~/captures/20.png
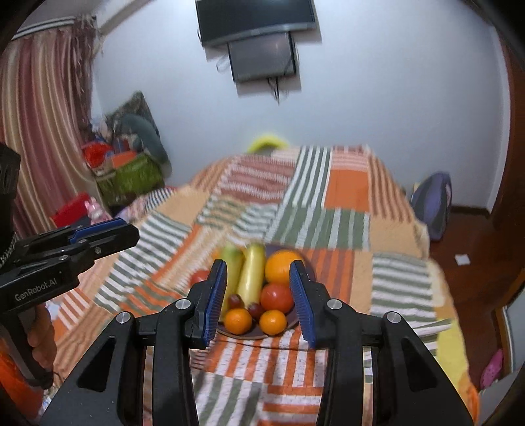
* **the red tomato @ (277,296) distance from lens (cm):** 25.9
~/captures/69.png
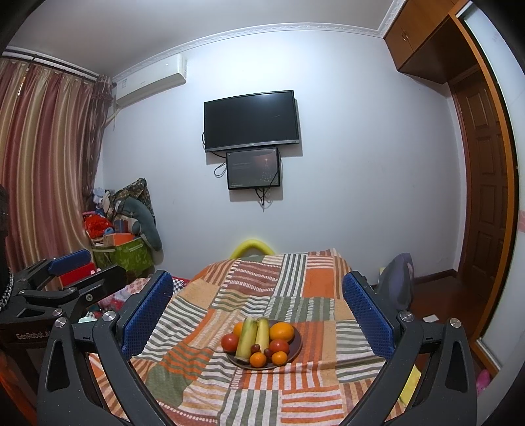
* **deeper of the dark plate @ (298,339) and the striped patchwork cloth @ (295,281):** striped patchwork cloth
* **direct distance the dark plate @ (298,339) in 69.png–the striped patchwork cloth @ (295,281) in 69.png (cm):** 31.6
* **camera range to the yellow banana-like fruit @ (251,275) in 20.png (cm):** 28.7
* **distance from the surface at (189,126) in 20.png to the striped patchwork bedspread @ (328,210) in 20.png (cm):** 133.4
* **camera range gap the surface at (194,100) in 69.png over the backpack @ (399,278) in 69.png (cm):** 32.1
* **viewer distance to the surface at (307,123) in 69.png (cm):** 142.1
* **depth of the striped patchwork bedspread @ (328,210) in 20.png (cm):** 45.4
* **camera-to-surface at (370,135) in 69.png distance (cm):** 135.1
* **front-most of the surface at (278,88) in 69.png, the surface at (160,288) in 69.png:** surface at (160,288) in 69.png
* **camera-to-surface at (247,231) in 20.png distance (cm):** 45.1
